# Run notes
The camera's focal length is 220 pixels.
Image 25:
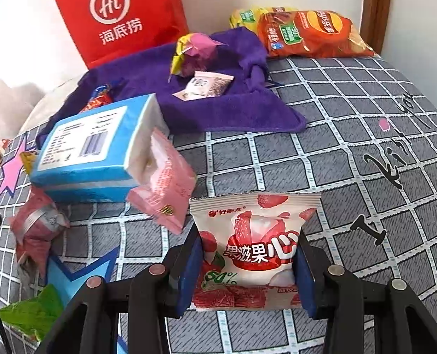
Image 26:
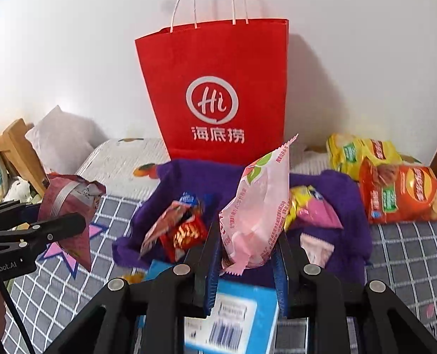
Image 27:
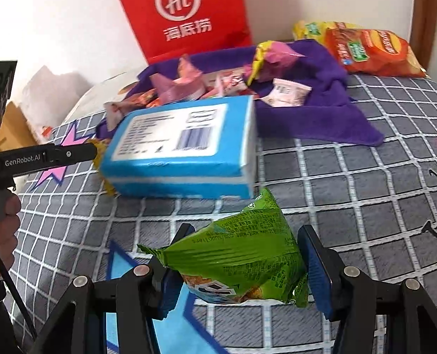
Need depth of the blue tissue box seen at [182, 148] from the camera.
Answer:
The blue tissue box seen at [182, 148] sits about 17.8 cm away.
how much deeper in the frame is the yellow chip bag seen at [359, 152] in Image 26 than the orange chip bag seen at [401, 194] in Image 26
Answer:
Approximately 7.9 cm.
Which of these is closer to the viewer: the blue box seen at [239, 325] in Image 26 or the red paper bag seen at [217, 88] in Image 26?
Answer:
The blue box is closer.
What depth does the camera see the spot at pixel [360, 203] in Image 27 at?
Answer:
It's 16.3 cm away.
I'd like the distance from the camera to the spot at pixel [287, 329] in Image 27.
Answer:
Around 12.0 cm.
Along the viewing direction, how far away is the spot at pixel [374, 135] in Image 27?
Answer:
19.0 cm, roughly.
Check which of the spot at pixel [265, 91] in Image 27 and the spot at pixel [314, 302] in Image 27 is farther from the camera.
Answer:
I'd go with the spot at pixel [265, 91] in Image 27.
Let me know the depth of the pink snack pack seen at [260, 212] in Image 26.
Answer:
9.6 cm.
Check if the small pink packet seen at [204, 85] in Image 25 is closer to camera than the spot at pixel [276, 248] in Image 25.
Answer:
no
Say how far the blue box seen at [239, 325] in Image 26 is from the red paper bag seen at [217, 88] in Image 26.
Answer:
The distance is about 30.2 cm.
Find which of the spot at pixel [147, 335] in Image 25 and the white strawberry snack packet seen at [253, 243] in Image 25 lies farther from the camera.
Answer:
The farther one is the white strawberry snack packet seen at [253, 243] in Image 25.
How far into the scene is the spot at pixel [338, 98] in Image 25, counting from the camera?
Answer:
Depth: 22.1 cm.
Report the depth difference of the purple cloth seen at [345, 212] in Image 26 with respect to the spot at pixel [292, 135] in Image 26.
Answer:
Estimated -17.5 cm.
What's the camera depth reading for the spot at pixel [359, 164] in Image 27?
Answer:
18.6 cm.
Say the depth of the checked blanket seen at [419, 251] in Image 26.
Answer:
Looks like 22.4 cm.
